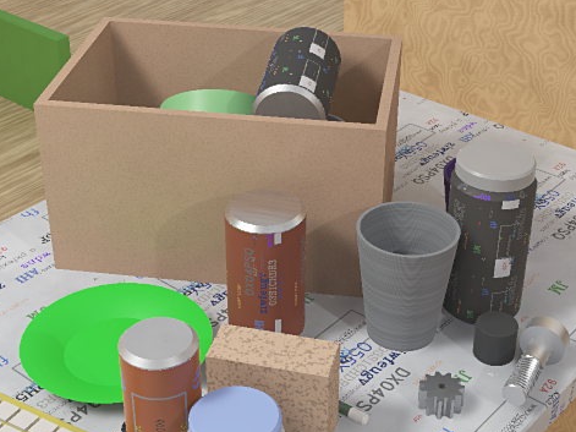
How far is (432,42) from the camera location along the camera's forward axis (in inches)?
53.75

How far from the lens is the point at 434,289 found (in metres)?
0.88

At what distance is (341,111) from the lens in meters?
1.10

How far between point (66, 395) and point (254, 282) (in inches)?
6.73

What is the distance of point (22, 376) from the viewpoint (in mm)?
887

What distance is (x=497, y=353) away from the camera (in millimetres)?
891

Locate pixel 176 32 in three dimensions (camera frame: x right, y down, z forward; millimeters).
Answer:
(-110, -182, 1080)

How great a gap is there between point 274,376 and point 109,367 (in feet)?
0.57

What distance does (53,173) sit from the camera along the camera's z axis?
0.96 m

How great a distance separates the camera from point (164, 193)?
95.3 centimetres

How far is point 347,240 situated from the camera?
94.9 centimetres

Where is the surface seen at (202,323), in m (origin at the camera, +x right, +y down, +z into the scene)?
(-0.072, 0.091, 0.921)

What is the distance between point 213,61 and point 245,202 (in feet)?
0.84

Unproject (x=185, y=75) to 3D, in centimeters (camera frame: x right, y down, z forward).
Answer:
(-10.4, -14.2, 110.3)

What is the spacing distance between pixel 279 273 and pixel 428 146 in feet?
1.32

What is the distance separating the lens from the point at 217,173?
0.93 metres
